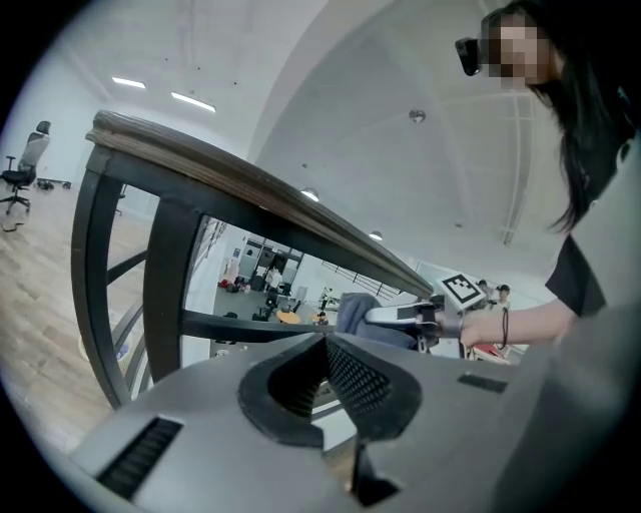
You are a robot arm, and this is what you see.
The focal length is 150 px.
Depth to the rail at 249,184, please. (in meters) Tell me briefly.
It's 0.181 m away.
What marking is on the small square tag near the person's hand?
A black and white blocky pattern
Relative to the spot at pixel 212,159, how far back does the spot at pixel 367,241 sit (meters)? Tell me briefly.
0.189 m, approximately.
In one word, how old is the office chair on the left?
Unknown
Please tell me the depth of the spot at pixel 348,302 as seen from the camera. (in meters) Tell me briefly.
It's about 0.250 m away.
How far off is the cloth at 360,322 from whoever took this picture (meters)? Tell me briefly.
It's roughly 0.234 m from the lens.
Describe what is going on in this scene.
A person with long dark hair and a device worn on the head is holding a gripper next to a blue-grey cloth by a dark railing with a wooden top. The view is through a wide, round lens, with a grey gripper in the foreground. Behind is a large white room with ceiling lights, a wood-look floor and an office chair, and a cluttered area lies beyond the railing.
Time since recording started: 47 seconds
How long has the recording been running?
The recording has been running for 47 seconds.
